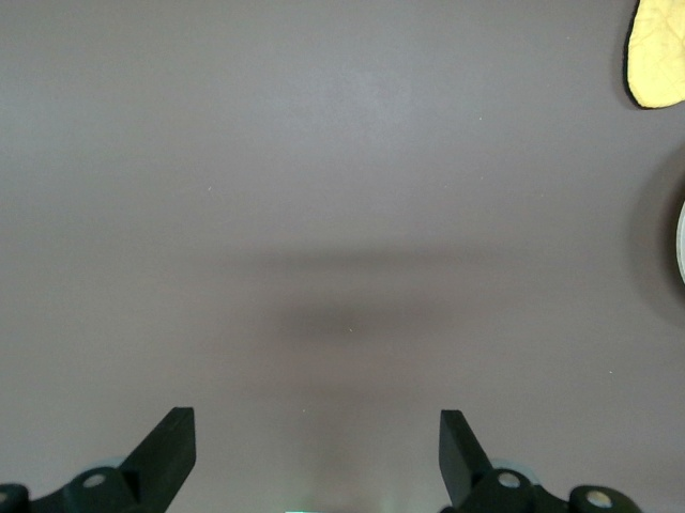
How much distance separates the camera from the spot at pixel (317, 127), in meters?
0.54m

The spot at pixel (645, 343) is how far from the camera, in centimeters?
59cm

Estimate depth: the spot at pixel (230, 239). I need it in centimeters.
58cm

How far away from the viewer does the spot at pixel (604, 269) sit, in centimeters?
57cm

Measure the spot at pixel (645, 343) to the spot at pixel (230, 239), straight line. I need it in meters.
0.61m

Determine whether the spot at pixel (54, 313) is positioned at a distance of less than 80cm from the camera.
yes

